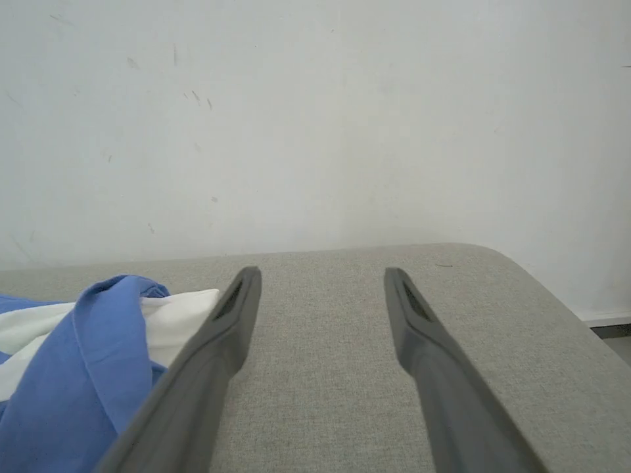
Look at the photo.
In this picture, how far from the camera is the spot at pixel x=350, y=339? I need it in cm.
29.9 centimeters
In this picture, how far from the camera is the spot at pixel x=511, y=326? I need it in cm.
31.7 centimeters
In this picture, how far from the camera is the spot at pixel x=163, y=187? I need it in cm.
55.5 centimeters
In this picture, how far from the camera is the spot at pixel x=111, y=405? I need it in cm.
16.7 centimeters
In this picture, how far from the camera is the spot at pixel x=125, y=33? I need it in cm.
44.6 centimeters
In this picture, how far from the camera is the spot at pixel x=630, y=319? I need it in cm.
73.3 centimeters
